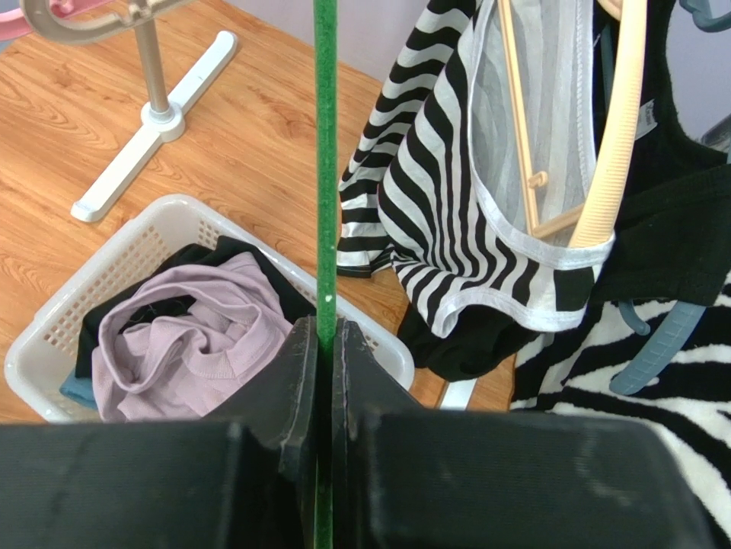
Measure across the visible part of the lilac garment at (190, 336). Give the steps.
Real size ≈ 19.7 cm
Endpoints: (97, 405), (267, 281)
Apparent size = √((267 − 97)² + (405 − 281)²) = 210 px
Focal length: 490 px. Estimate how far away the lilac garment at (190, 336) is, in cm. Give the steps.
Depth = focal length × real size ÷ apparent size = 490 × 19.7 ÷ 210 = 46.0 cm
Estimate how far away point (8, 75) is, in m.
0.713
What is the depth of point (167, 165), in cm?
69.0
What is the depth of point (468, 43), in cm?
38.5
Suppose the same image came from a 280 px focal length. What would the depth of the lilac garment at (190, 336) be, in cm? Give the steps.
Depth = focal length × real size ÷ apparent size = 280 × 19.7 ÷ 210 = 26.3 cm
